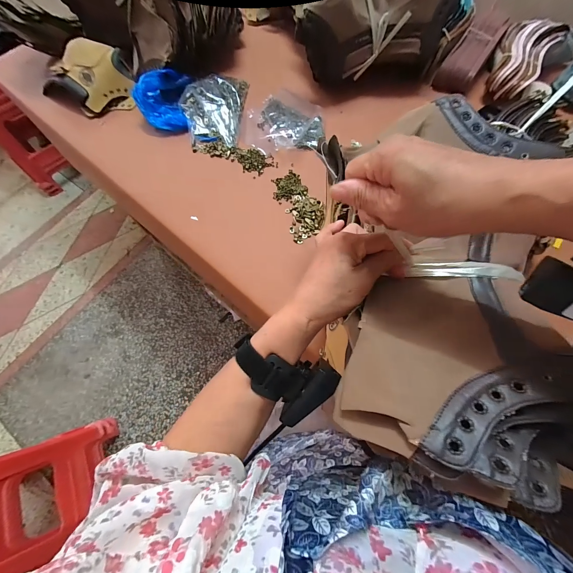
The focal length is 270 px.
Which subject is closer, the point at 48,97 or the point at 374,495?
the point at 374,495

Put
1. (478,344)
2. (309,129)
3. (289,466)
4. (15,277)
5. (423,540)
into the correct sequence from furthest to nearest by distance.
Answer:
(15,277)
(309,129)
(289,466)
(478,344)
(423,540)

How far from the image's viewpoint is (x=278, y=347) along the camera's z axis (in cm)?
23.3

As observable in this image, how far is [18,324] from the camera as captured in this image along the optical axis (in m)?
1.74

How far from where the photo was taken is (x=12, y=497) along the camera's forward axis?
823mm

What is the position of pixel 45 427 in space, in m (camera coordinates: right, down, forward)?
(-1.121, 0.654, 1.255)

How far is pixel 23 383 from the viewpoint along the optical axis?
4.598 ft

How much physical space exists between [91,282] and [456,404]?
1804 mm

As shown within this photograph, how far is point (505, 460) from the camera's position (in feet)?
0.58

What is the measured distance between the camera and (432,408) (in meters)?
0.19

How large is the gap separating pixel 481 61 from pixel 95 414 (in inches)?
71.21

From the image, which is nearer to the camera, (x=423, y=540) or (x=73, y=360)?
(x=423, y=540)

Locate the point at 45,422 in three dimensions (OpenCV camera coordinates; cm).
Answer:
(-112.3, 63.5, 125.9)

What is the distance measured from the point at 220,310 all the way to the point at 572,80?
4.087 feet

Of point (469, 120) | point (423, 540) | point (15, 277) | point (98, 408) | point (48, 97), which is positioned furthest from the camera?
point (15, 277)

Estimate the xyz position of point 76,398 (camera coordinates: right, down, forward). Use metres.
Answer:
(-0.977, 0.523, 1.256)

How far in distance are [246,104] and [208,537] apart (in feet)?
2.56

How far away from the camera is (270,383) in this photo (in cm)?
23.4

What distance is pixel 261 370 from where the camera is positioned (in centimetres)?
23.6

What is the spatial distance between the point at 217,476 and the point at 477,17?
107.5cm

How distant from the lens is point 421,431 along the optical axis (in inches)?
7.07

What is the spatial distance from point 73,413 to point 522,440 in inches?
64.08

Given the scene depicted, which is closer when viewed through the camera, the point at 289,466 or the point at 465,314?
the point at 465,314
